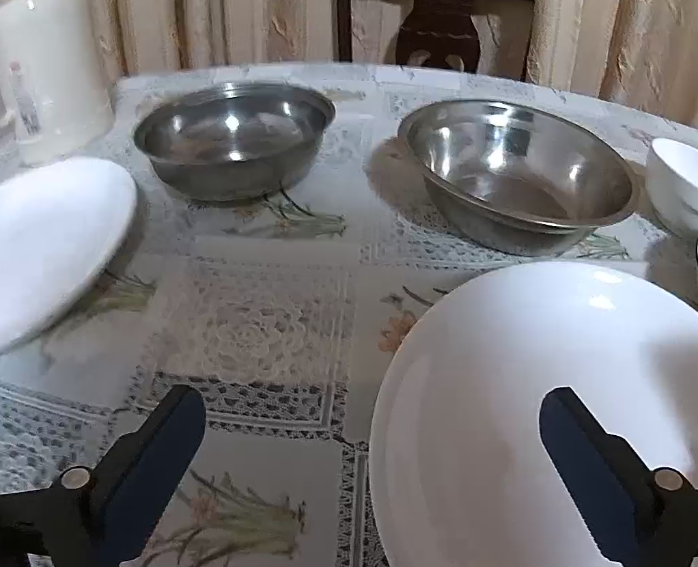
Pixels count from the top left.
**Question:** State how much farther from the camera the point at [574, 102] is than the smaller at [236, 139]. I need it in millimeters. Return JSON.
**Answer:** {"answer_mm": 138}

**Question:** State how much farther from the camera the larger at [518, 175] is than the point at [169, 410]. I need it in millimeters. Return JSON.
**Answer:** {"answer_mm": 202}

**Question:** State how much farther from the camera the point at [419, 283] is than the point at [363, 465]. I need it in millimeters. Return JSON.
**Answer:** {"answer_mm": 73}

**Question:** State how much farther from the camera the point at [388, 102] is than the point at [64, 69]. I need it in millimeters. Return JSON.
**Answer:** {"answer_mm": 120}

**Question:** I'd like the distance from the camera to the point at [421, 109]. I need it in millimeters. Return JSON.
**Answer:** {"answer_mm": 277}

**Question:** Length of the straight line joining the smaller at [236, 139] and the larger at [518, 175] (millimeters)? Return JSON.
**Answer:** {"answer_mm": 220}

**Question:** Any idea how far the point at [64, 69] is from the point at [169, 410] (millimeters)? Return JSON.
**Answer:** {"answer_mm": 394}

